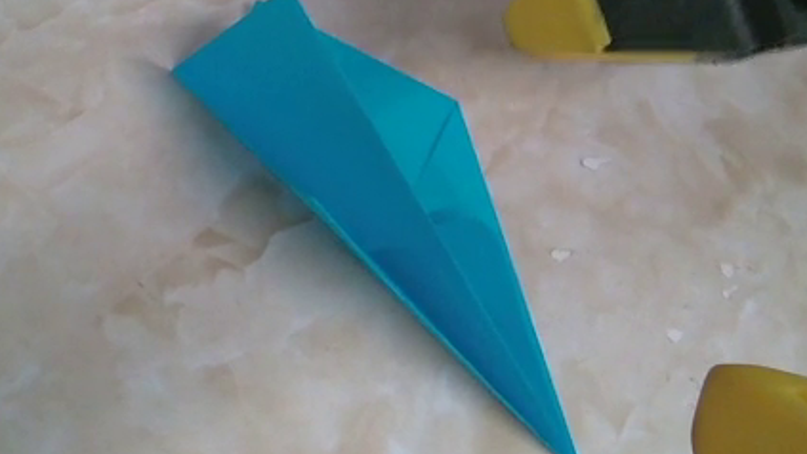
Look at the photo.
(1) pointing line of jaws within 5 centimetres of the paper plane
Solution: Nope.
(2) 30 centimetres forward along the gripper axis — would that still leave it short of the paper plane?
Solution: Nope.
